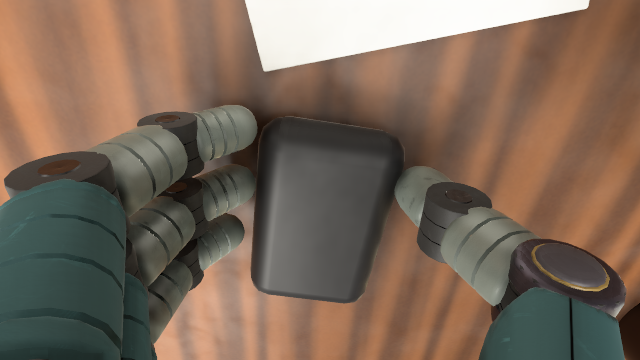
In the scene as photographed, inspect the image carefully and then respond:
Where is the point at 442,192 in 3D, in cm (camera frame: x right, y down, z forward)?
(6.2, 0.6, 16.7)

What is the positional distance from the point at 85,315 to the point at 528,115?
23.7cm

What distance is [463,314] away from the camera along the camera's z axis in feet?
0.98

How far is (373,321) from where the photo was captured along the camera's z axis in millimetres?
304

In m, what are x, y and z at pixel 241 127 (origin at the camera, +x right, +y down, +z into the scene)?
(-0.041, -0.027, 0.171)

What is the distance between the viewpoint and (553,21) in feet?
0.59

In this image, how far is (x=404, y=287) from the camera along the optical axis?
0.925 ft

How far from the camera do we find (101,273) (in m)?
0.07

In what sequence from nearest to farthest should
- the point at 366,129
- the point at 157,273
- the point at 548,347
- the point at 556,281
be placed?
the point at 548,347
the point at 556,281
the point at 157,273
the point at 366,129

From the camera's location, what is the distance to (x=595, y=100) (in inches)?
7.97

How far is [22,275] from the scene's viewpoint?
6.4 cm

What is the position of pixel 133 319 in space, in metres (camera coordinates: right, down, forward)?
(-0.060, 0.045, 0.107)

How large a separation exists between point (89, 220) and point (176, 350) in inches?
11.77

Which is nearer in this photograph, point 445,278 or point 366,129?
point 366,129

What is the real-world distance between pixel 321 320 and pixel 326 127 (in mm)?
197

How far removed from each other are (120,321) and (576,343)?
0.12 metres

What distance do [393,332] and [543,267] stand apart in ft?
0.74

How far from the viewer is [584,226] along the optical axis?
24.9 centimetres

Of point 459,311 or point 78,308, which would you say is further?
point 459,311

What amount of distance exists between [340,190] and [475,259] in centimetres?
8.2

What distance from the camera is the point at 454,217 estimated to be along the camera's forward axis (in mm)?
153

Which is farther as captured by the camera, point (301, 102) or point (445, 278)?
point (445, 278)

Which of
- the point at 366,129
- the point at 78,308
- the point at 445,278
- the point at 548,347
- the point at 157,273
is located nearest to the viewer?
the point at 78,308
